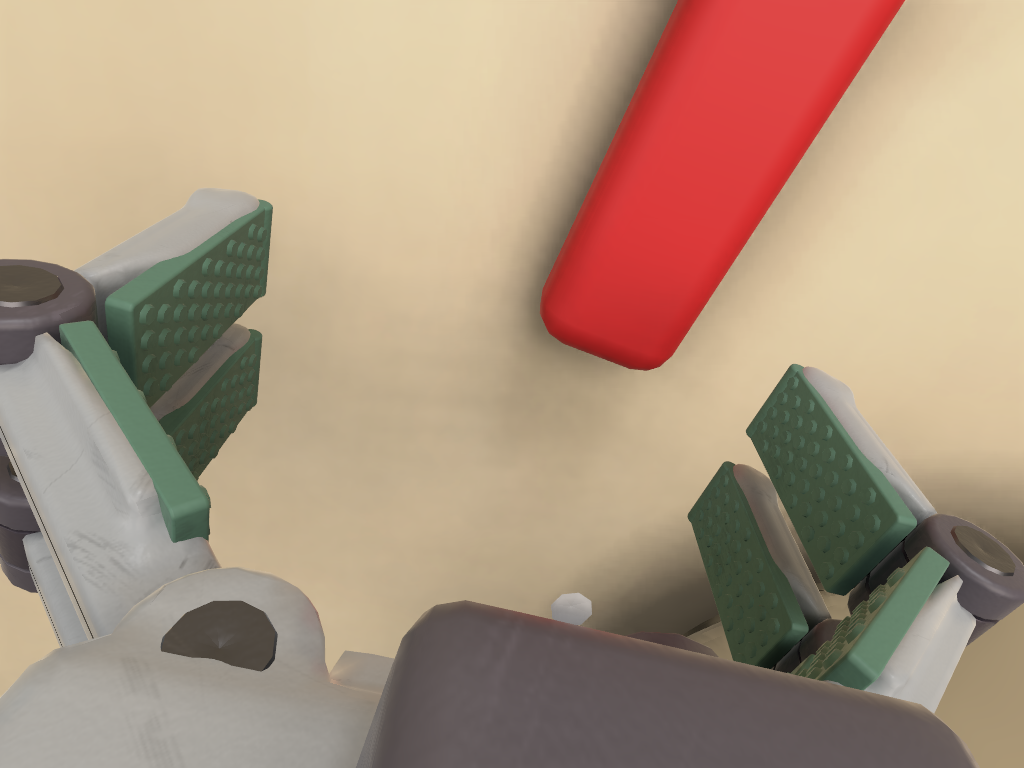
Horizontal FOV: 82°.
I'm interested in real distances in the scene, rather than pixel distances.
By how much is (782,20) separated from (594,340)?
0.288 feet

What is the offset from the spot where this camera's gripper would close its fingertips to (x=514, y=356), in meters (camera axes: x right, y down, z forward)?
(0.001, -0.009, 0.076)

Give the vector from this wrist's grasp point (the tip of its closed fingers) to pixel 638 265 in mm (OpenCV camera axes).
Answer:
(34, -32, 25)

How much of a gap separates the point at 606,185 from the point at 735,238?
3.7 centimetres

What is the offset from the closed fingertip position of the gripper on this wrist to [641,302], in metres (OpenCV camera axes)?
(0.036, -0.023, 0.031)

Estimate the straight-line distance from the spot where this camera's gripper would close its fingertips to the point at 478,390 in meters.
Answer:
0.086

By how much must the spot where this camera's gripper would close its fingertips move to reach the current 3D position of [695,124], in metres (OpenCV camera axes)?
(0.043, -0.061, 0.004)

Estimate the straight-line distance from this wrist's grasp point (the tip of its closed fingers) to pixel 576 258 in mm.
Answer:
48

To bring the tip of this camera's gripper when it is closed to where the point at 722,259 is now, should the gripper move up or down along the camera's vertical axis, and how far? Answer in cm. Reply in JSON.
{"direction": "up", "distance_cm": 3.3}

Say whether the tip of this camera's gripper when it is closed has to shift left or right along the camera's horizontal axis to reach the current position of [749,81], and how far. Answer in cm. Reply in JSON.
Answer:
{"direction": "right", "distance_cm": 5.4}

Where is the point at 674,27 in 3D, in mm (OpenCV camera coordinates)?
(38, -83, 137)

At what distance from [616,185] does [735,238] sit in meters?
0.035

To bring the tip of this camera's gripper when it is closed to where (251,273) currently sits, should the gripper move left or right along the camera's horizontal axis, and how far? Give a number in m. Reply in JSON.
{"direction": "left", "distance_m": 0.050}

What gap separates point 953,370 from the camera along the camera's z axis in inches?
8.07

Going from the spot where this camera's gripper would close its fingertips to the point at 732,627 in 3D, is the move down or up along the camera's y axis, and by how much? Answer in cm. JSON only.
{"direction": "down", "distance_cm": 5.2}

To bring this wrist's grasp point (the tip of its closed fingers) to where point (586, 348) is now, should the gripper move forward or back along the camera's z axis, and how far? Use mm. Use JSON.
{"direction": "forward", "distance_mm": 43}

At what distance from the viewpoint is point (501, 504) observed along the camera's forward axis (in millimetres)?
253

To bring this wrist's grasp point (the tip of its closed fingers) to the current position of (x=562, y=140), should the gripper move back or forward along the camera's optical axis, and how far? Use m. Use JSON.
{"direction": "forward", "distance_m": 0.034}

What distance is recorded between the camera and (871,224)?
17.9cm

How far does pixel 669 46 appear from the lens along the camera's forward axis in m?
0.138
